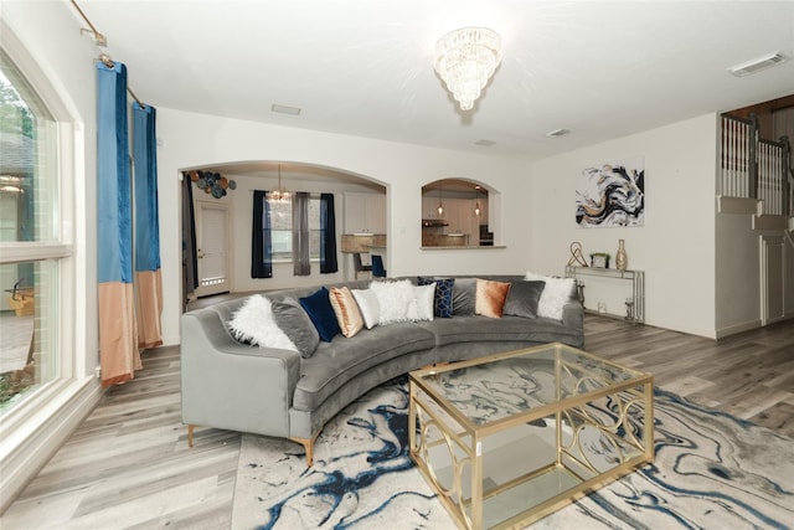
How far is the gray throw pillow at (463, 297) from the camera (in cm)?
357.3
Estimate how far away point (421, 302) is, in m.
3.30
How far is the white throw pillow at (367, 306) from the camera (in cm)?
299.0
